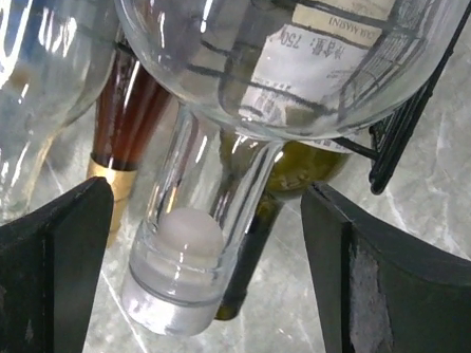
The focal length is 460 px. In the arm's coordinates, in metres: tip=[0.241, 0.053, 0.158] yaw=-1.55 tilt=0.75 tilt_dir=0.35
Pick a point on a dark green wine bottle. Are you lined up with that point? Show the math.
Dark green wine bottle: at (309, 162)
Where the gripper would land if lowered vertically: (206, 193)
Error right in the image ≈ 0.024 m
Error up in the image ≈ -0.007 m, ignoring height (the point only appears above the landing spot because of the viewpoint)
Image right, in the arm's axes = (cos(yaw), sin(yaw)) = (cos(-1.55), sin(-1.55)) = (0.021, -1.000)
Image up, in the arm's axes = (-sin(yaw), cos(yaw)) = (1.000, 0.021)
Move = error right × image right + error up × image up = 0.024 × (0.021, -1.000) + (-0.007) × (1.000, 0.021) = (-0.006, -0.024) m
New position = tip + move = (0.241, 0.053) + (-0.006, -0.024) = (0.235, 0.029) m
Distance to move = √((-0.006)² + (-0.024)²) = 0.025 m
Lined up (within 0.02 m)? 0.025 ≥ 0.02, so no
